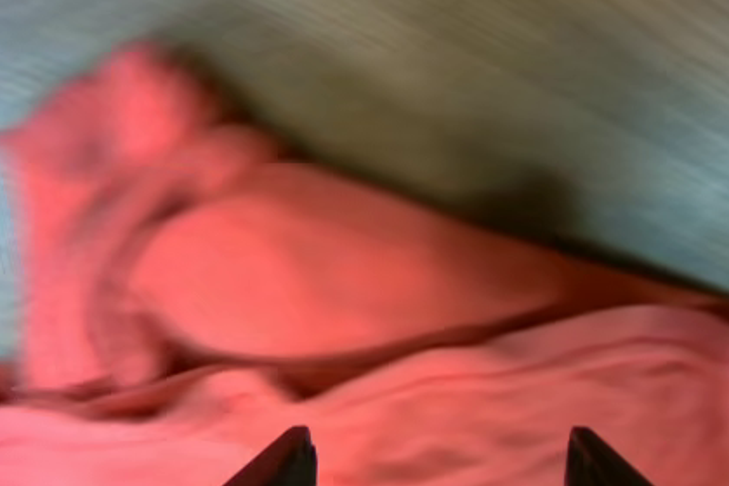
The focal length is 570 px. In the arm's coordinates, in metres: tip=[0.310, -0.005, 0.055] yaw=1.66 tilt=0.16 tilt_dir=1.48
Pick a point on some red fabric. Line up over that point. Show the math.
Red fabric: pixel (257, 299)
Going straight down, the gripper lands at: (404, 268)
Gap right in the image: about -0.039 m
Gap up in the image: about -0.007 m
Image right, in the arm's axes = (cos(yaw), sin(yaw)) = (cos(1.66), sin(1.66)) = (-0.089, 0.996)
Image up, in the arm's axes = (-sin(yaw), cos(yaw)) = (-0.996, -0.089)
Move = gap right * image right + gap up * image up = -0.039 * (-0.089, 0.996) + (-0.007) * (-0.996, -0.089) = (0.010, -0.038) m
New position = tip + move = (0.310, -0.005) + (0.010, -0.038) = (0.320, -0.043) m
Length of the move = sqrt(0.010^2 + (-0.038)^2) = 0.039 m
Lined up before moving (within 0.02 m)? 0.039 >= 0.02, so no
